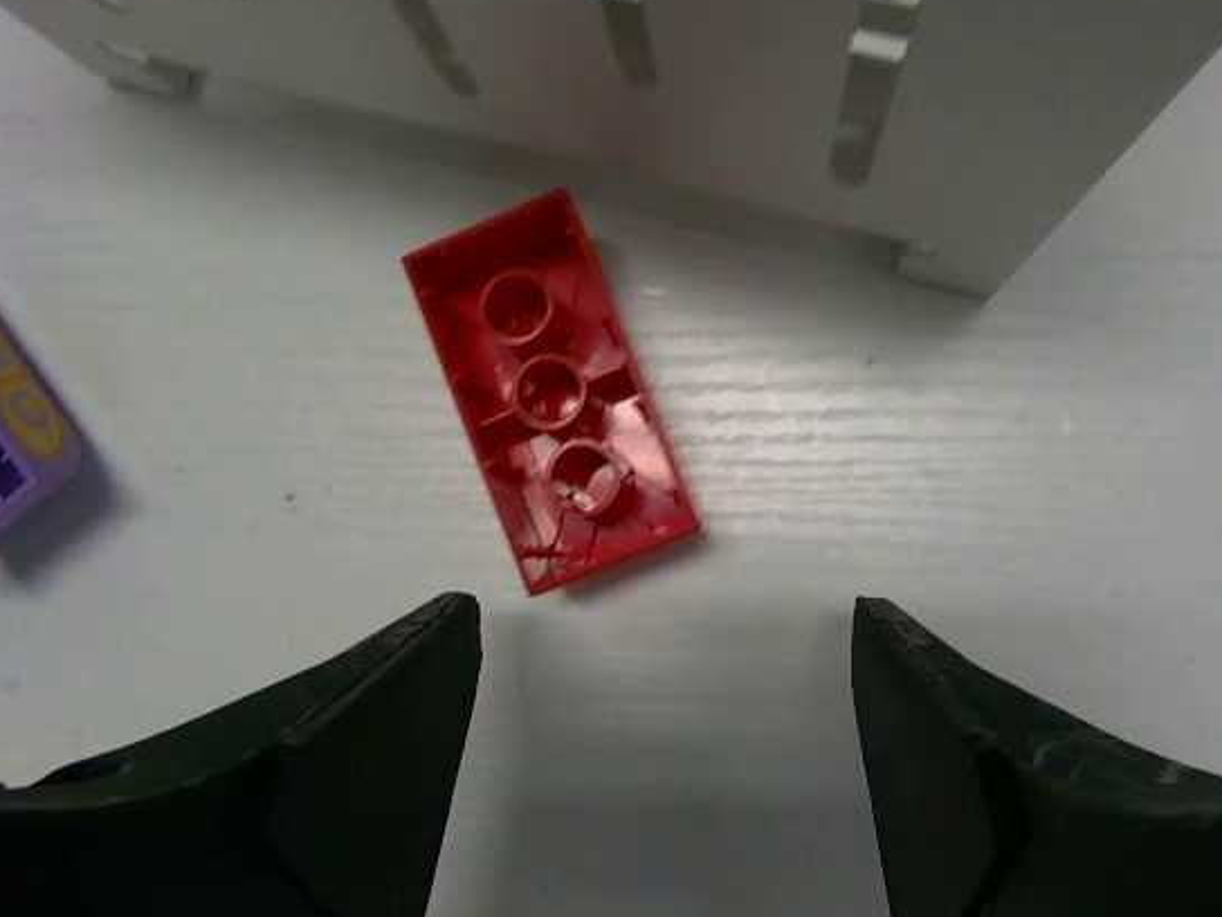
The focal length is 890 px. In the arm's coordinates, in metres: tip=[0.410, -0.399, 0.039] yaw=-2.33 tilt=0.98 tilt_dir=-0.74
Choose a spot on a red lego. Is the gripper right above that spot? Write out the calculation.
Red lego: pixel (542, 371)
Going straight down, the gripper lands at: (668, 613)
Offset right in the image ≈ -0.021 m
Offset up in the image ≈ 0.042 m
Image right, in the arm's axes = (cos(yaw), sin(yaw)) = (cos(-2.33), sin(-2.33)) = (-0.688, -0.725)
Image up, in the arm's axes = (-sin(yaw), cos(yaw)) = (0.725, -0.688)
Move = offset right × image right + offset up × image up = -0.021 × (-0.688, -0.725) + 0.042 × (0.725, -0.688) = (0.045, -0.014) m
Target = tip + move = (0.410, -0.399) + (0.045, -0.014) = (0.455, -0.413) m
Length of the move = √(0.045² + (-0.014)²) = 0.047 m
Lined up (within 0.02 m)? 0.047 ≥ 0.02, so no
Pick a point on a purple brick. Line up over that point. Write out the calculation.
Purple brick: pixel (32, 439)
Going straight down, the gripper lands at: (668, 613)
Offset right in the image ≈ -0.119 m
Offset up in the image ≈ 0.032 m
Image right, in the arm's axes = (cos(yaw), sin(yaw)) = (cos(-2.33), sin(-2.33)) = (-0.688, -0.725)
Image up, in the arm's axes = (-sin(yaw), cos(yaw)) = (0.725, -0.688)
Move = offset right × image right + offset up × image up = -0.119 × (-0.688, -0.725) + 0.032 × (0.725, -0.688) = (0.105, 0.064) m
Target = tip + move = (0.410, -0.399) + (0.105, 0.064) = (0.515, -0.335) m
Length of the move = √(0.105² + 0.064²) = 0.123 m
Lined up to begin with (within 0.02 m)? 0.123 ≥ 0.02, so no
